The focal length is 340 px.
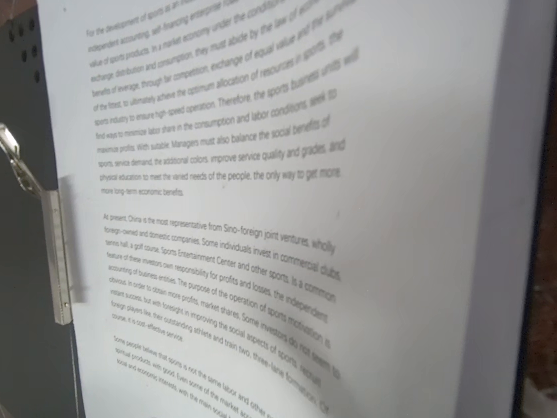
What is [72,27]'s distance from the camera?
0.182 m

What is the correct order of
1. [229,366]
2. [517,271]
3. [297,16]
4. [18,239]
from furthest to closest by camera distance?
[18,239], [229,366], [297,16], [517,271]

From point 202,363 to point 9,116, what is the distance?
24.6cm

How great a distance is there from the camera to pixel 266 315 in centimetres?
12.3

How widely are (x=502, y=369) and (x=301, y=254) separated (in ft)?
0.209

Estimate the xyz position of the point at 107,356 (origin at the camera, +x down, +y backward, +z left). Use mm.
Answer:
(81, -190, 101)

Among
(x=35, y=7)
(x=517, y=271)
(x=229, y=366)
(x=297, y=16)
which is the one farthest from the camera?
(x=35, y=7)

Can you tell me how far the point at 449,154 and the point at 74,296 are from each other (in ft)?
0.702

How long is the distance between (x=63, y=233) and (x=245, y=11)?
0.158 metres

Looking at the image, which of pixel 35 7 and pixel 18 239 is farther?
pixel 18 239

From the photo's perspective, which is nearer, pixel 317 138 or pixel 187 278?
pixel 317 138

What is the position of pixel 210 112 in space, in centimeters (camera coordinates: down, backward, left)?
(-3.4, -13.4, 2.7)

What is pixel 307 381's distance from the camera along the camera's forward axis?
11.3 centimetres

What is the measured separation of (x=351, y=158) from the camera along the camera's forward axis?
3.94 inches

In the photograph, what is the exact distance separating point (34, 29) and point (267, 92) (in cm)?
20.3

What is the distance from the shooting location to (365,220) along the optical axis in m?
0.099

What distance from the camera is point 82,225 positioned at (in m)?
0.191

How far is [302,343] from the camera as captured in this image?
0.114 m

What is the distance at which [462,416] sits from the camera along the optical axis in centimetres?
9.4

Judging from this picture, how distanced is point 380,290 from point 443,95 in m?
0.051

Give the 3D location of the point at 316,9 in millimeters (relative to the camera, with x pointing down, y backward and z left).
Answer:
(-55, -106, -11)

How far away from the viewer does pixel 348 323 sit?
103 millimetres
